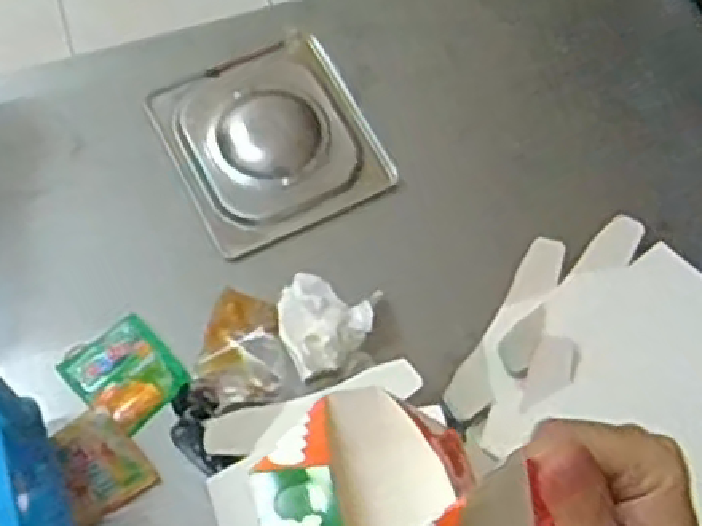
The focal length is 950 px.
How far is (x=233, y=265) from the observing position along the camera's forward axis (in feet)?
2.535

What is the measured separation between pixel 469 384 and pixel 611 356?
11.1 centimetres

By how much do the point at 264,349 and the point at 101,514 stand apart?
16.9 cm

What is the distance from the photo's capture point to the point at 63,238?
79.2cm

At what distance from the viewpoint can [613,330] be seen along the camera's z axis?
722 mm

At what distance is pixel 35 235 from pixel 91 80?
14.4 cm

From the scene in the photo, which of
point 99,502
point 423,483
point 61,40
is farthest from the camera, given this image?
point 61,40

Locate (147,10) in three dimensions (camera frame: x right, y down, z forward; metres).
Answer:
(-0.429, -0.533, 2.002)

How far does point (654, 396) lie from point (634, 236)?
0.408ft

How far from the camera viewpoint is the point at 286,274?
2.511 ft

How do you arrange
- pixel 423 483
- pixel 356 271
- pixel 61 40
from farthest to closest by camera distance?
pixel 61 40 > pixel 356 271 > pixel 423 483

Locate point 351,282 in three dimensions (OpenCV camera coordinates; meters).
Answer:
(0.001, 0.016, 0.773)

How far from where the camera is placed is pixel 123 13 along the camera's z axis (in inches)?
77.52

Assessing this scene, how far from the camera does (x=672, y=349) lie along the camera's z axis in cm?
72.1

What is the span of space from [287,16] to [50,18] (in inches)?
44.70

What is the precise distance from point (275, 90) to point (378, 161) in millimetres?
110

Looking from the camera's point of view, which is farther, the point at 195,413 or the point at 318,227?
the point at 318,227

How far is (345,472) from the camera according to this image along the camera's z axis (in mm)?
432

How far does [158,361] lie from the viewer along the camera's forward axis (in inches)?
28.65

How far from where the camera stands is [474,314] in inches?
31.47

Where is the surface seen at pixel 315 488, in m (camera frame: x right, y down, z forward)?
(-0.015, 0.097, 0.408)

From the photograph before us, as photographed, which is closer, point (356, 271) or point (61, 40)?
point (356, 271)

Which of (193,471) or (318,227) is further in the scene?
(318,227)
